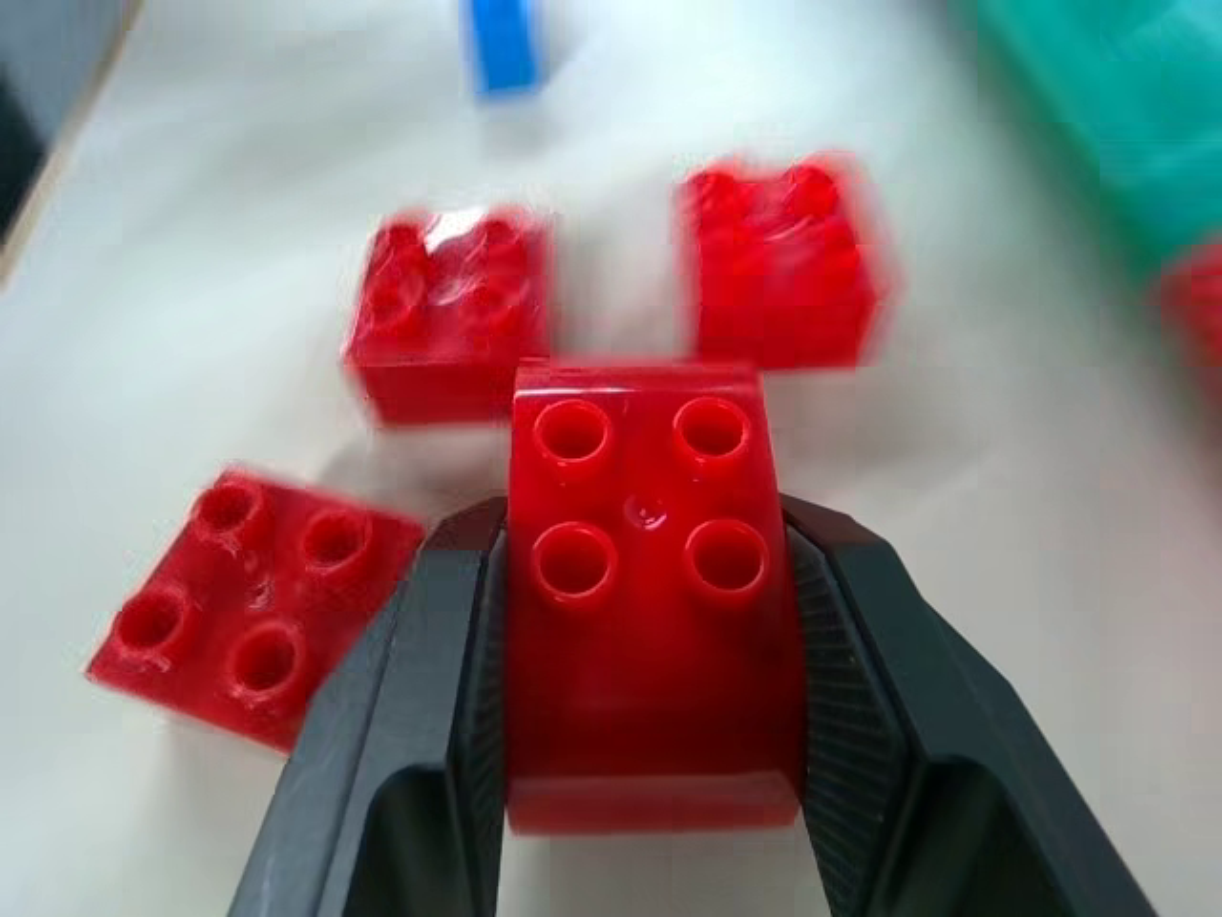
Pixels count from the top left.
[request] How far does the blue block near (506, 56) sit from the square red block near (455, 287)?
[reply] 9.8 centimeters.
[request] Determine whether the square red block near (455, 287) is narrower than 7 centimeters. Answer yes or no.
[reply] Yes.
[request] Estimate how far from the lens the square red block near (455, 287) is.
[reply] 13.4 centimeters.
